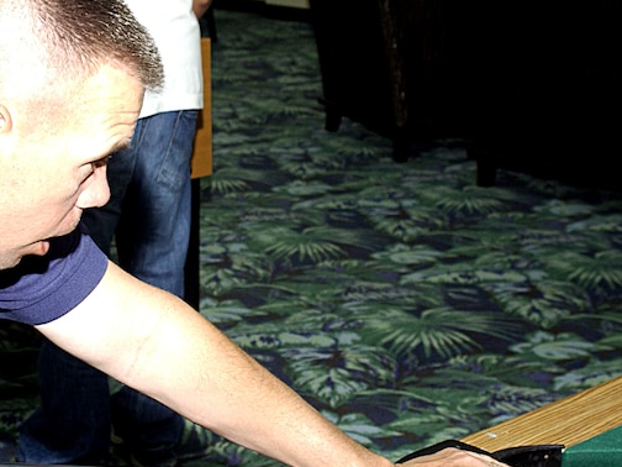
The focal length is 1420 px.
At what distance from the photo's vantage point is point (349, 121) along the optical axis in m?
7.38

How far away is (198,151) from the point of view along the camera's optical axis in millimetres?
3780

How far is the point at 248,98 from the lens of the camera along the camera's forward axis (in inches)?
313

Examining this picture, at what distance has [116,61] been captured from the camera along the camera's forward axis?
4.43ft

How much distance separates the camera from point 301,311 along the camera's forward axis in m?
4.41

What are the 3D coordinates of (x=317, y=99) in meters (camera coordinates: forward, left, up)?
(7.82, -0.04, 0.74)

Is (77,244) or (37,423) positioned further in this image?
(37,423)

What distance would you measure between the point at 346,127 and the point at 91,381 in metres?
4.43

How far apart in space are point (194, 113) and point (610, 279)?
7.08 ft

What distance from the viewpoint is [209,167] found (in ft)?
12.5

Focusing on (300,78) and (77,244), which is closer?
(77,244)

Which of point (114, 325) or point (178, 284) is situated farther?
point (178, 284)

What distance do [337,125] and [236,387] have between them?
546 cm

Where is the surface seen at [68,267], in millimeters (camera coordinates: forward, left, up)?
(1621, 280, -39)

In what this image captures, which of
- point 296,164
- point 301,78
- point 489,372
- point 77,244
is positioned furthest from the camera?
point 301,78

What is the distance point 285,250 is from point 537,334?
1.14m

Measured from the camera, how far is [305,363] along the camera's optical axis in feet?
13.0

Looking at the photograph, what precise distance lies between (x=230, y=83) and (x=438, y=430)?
5078 millimetres

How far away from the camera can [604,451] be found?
1.67 metres

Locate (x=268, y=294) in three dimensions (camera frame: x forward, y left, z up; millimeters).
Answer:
(4581, 138, -197)

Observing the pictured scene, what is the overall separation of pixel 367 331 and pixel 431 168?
226cm

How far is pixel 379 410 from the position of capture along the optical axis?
3644 millimetres

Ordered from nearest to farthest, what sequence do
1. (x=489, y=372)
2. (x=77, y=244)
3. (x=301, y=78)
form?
(x=77, y=244) → (x=489, y=372) → (x=301, y=78)
